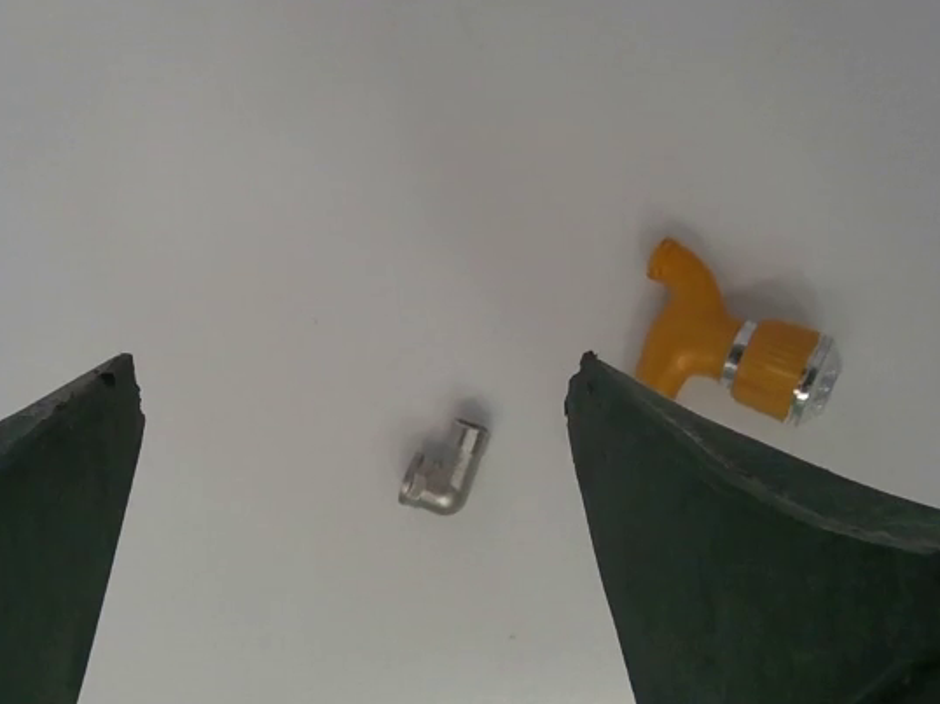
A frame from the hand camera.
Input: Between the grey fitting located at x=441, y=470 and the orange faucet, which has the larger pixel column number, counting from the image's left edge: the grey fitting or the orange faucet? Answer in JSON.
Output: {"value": "the orange faucet"}
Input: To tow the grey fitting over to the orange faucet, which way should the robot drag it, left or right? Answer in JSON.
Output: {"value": "right"}
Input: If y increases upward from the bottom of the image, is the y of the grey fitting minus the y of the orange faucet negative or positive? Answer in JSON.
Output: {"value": "negative"}
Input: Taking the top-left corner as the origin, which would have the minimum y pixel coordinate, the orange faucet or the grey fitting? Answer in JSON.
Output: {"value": "the orange faucet"}
